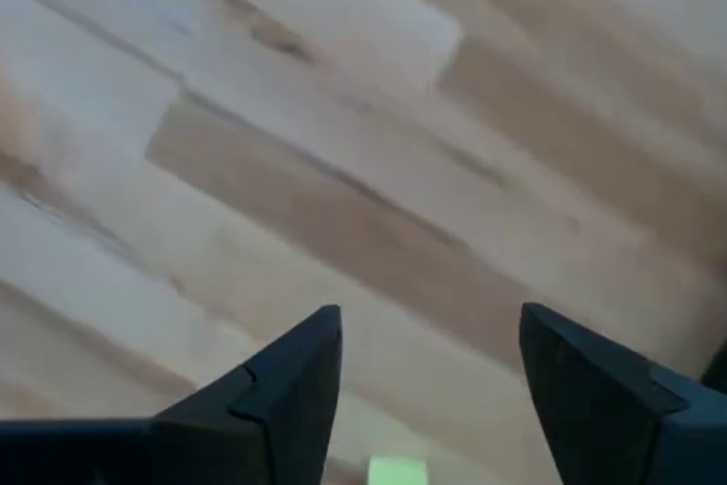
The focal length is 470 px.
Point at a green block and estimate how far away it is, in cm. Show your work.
Position in the image: (398, 474)
Endpoints: (368, 479), (427, 479)
Span in the image = 427 − 368 = 59 px
Actual span ≈ 3.0 cm
Depth = focal length × actual span ÷ span in the image = 470 × 3.0 ÷ 59 = 23.9 cm
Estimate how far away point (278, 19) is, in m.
0.21
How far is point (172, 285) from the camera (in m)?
0.23
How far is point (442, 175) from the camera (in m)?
0.23
